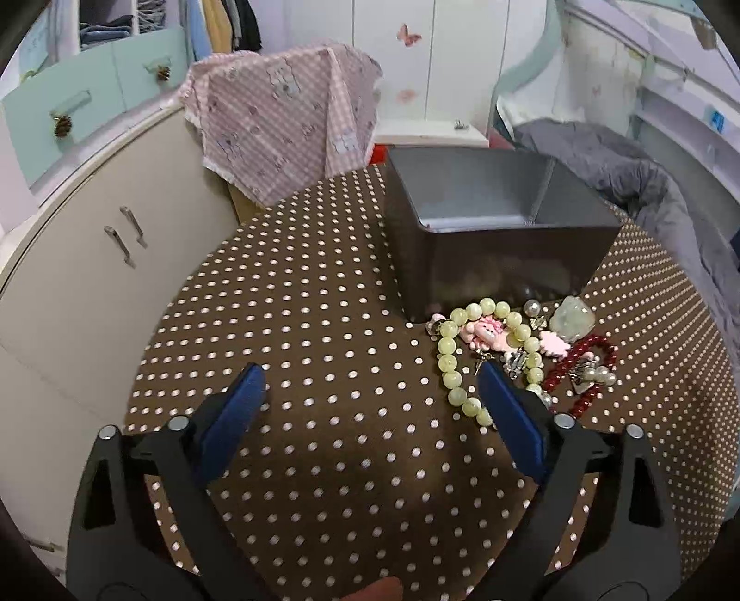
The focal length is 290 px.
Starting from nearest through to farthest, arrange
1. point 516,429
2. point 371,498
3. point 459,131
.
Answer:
1. point 516,429
2. point 371,498
3. point 459,131

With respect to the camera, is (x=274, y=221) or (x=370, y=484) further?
(x=274, y=221)

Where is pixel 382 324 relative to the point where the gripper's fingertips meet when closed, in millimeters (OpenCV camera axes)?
(7, -13, 30)

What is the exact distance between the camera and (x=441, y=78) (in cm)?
117.5

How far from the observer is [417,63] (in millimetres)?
1117

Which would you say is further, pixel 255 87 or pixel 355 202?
pixel 255 87

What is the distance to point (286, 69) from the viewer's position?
60.3 centimetres

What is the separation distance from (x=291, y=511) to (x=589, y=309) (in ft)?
0.69

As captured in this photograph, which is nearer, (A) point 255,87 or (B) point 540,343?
(B) point 540,343

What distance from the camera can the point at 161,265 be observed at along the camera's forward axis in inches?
23.74

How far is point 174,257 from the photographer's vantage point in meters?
0.66

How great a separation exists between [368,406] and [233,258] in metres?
0.15

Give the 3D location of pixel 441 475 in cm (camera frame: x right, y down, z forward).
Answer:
(3.1, 8.5, 10.5)

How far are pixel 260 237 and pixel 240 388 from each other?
15.0 cm

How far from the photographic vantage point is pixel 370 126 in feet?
3.63

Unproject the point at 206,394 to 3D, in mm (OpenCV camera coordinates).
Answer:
(-91, 59, 129)

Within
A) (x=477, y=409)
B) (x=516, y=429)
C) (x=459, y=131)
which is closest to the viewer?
(x=516, y=429)

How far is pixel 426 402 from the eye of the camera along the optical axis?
13.1 centimetres

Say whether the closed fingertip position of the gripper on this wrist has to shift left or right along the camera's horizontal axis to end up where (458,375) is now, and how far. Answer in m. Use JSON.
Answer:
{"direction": "right", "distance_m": 0.042}

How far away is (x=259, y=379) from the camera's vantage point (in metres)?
0.10

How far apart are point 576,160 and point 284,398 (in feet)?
4.25

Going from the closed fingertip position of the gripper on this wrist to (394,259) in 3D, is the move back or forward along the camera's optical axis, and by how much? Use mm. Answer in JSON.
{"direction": "forward", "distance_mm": 49}

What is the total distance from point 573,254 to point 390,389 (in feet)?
0.42

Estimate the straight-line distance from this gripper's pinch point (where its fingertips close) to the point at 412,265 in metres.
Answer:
0.05

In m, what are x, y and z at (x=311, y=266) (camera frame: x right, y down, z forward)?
(-0.040, -0.013, 0.191)

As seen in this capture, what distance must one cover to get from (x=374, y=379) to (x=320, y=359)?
1.21 inches

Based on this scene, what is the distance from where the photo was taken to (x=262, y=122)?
0.72 meters
